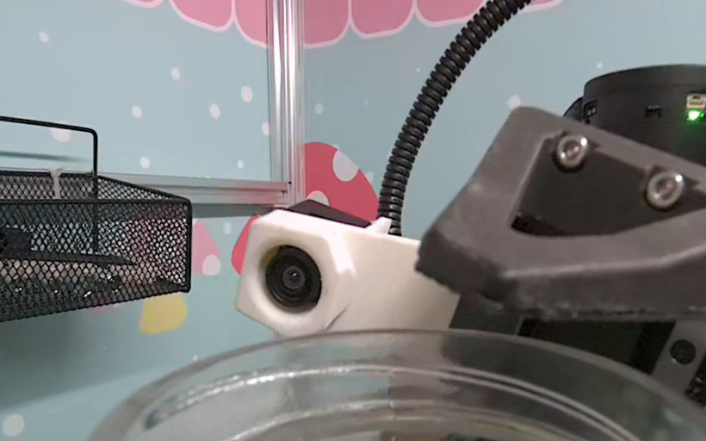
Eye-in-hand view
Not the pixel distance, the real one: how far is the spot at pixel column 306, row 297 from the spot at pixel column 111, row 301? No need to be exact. Somewhere around 39 cm.
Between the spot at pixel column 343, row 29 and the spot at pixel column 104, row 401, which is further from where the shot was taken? The spot at pixel column 343, row 29 is further away.
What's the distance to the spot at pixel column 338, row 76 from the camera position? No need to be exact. It's about 88 cm away.
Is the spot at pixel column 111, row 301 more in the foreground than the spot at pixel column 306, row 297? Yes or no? no
